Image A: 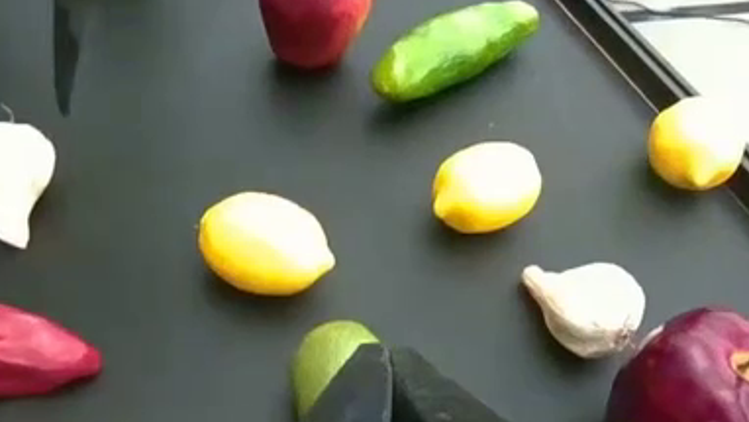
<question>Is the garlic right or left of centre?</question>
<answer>Right</answer>
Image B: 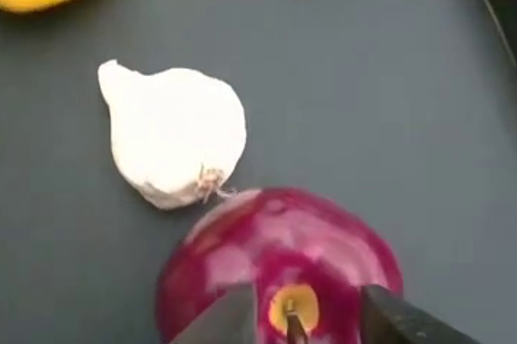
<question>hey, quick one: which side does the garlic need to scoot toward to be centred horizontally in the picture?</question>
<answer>Right</answer>
